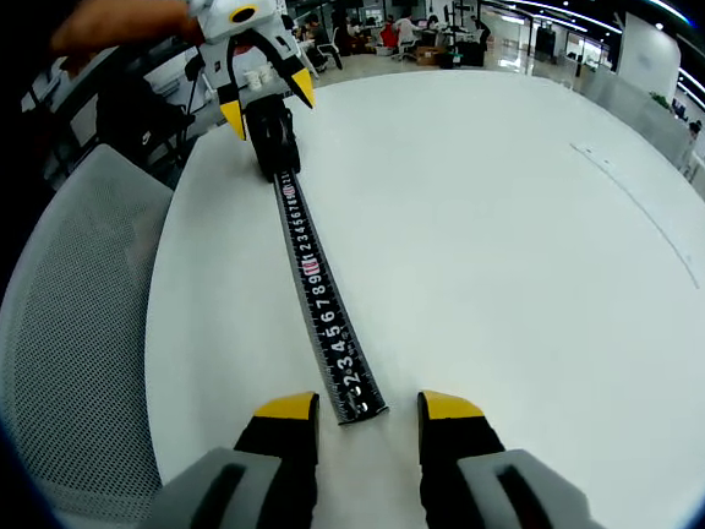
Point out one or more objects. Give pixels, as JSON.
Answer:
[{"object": "grey mesh chair", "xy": [75, 337]}]

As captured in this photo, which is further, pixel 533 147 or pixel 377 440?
pixel 533 147

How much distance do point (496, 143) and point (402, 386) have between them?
11.85 inches

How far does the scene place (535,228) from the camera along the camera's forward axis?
0.180 m

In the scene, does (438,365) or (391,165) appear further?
(391,165)

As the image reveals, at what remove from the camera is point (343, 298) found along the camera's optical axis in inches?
6.71

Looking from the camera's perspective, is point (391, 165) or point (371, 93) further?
point (371, 93)

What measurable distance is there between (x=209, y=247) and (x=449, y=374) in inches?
9.06

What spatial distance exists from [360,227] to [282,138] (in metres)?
0.134

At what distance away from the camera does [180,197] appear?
0.306 meters

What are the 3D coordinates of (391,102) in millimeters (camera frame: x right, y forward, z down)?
(61, 377, -278)

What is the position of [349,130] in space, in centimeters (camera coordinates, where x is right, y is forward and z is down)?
(-0.7, 32.0, -18.3)

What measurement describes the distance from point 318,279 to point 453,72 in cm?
69.7

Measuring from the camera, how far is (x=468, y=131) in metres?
0.287

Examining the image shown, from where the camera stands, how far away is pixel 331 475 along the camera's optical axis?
0.347ft

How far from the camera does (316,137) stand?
32.1 centimetres

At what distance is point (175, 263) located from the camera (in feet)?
0.733

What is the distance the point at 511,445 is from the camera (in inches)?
3.80
